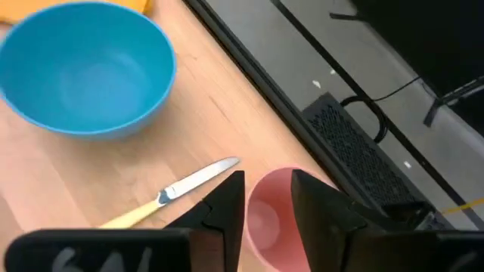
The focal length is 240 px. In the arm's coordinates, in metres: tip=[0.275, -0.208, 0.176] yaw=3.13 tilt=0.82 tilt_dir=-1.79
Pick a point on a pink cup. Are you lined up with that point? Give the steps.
Pink cup: pixel (274, 219)
Going straight down, the gripper lands at: (217, 220)
Error right in the picture ≈ 0.065 m
Error up in the picture ≈ 0.004 m
Picture right, in the arm's axes = (cos(yaw), sin(yaw)) = (cos(3.13), sin(3.13)) = (-1.000, 0.012)
Picture up, in the arm's axes = (-sin(yaw), cos(yaw)) = (-0.012, -1.000)
Move = error right × picture right + error up × picture up = 0.065 × (-1.000, 0.012) + 0.004 × (-0.012, -1.000) = (-0.065, -0.003) m
Goal = tip + move = (0.275, -0.208) + (-0.065, -0.003) = (0.210, -0.211) m
Length of the move = √((-0.065)² + (-0.003)²) = 0.065 m
Lined up (within 0.02 m)? 0.065 ≥ 0.02, so no
